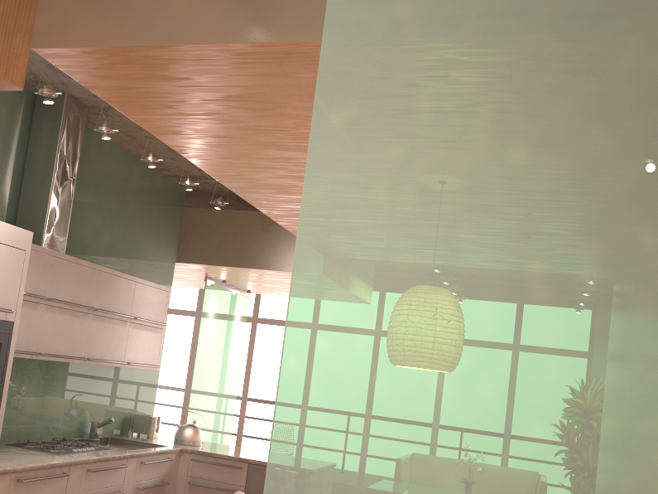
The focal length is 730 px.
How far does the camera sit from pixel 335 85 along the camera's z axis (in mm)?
1377

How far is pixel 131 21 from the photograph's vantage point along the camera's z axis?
9.30 ft

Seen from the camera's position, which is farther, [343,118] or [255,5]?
[255,5]

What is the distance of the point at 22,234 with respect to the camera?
417 cm

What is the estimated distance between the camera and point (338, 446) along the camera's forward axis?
1.24m

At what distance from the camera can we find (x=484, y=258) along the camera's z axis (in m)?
1.24

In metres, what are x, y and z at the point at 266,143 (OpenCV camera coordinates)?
(-0.32, -0.52, 3.79)

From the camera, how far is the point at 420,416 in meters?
1.21

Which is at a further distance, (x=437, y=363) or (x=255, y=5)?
(x=255, y=5)

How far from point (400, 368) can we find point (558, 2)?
26.6 inches

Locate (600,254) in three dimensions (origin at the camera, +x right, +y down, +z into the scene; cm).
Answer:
(43, 1, 119)

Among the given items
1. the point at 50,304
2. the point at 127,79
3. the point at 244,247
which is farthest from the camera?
the point at 244,247

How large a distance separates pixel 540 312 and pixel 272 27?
179 centimetres

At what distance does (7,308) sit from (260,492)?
2.80 meters

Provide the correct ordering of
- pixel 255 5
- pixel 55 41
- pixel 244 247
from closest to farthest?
pixel 255 5 < pixel 55 41 < pixel 244 247

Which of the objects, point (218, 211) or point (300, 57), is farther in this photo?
point (218, 211)

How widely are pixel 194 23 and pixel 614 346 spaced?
6.88ft

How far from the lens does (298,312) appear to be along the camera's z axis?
4.28ft

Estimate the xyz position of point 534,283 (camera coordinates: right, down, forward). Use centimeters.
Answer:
(34, 6, 121)

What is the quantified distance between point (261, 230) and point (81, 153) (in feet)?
6.49

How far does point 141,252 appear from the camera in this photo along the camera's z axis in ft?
22.1

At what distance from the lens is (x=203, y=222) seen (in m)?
7.38

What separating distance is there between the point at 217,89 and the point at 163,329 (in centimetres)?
372
